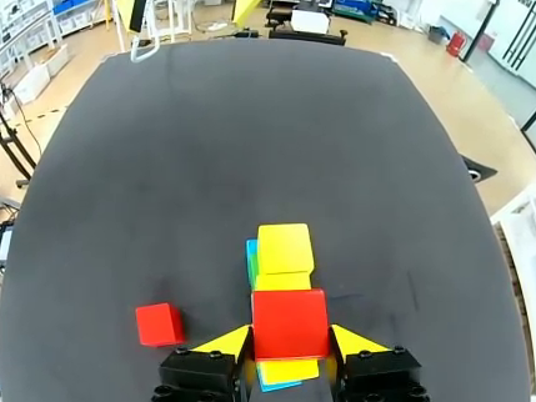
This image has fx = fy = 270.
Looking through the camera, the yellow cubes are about 6.0 in away.
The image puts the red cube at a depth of 4.3 in.
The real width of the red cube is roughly 1.3 in.
